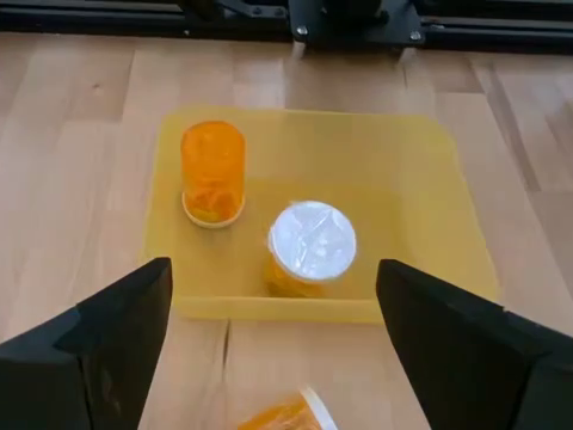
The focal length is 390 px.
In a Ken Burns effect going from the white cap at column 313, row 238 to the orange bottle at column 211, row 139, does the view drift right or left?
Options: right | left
left

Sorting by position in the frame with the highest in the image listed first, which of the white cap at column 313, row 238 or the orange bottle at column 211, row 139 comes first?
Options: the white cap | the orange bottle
the orange bottle

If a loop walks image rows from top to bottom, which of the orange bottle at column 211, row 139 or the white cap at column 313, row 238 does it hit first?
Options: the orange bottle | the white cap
the orange bottle

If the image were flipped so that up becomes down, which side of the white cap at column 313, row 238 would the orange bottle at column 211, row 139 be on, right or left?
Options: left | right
left

